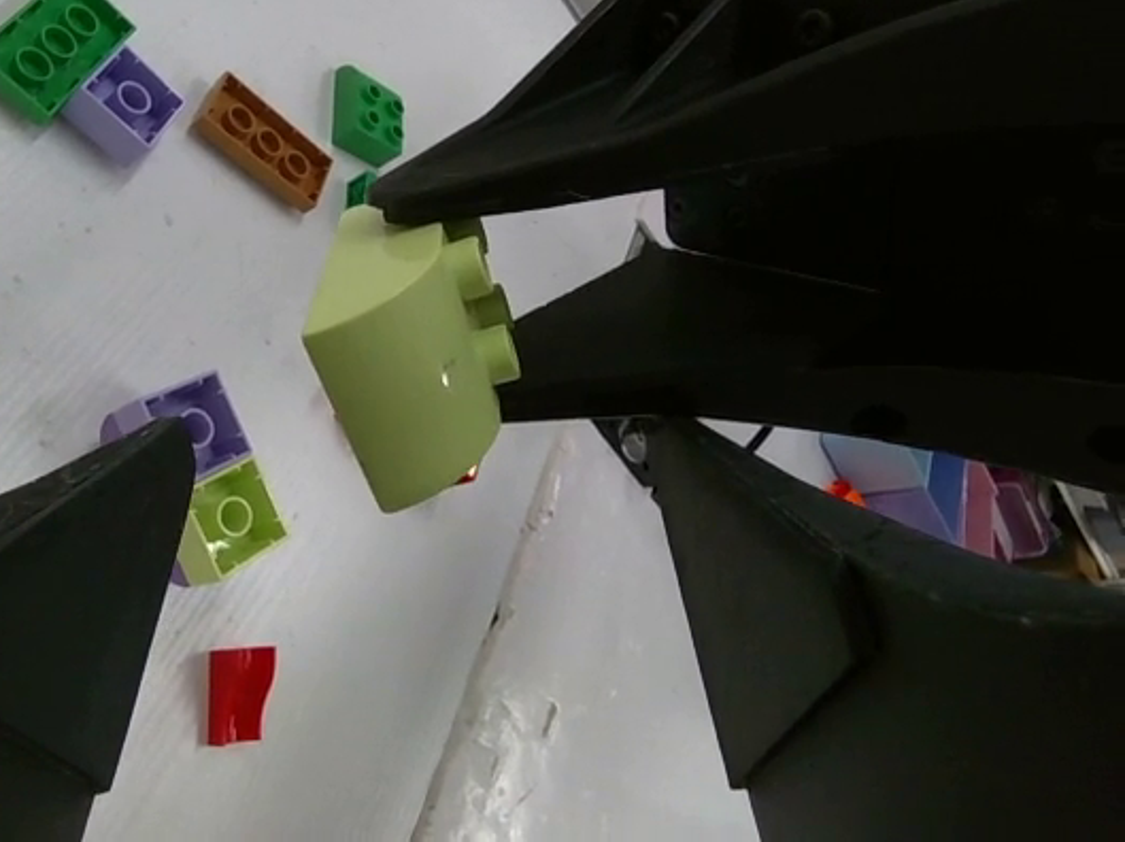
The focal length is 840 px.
> If you measured the orange brick near column 258, row 141 with a tape, what would you get along its longest side?
[1] 0.067 m
[2] 0.110 m
1
> Can you tell how far the purple brick near column 122, row 105 is from the camera?
[1] 0.963 m
[2] 0.547 m
[3] 0.311 m
3
> Determine whether the green brick near column 52, row 41 or the orange brick near column 258, row 141 is closer to the camera.
[1] the orange brick
[2] the green brick
2
